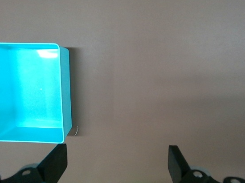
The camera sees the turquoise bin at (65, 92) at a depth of 59 cm.
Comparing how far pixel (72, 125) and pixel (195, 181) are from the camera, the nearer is pixel (195, 181).
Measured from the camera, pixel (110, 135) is 66 cm away.
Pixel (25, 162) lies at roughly 71 cm from the camera.
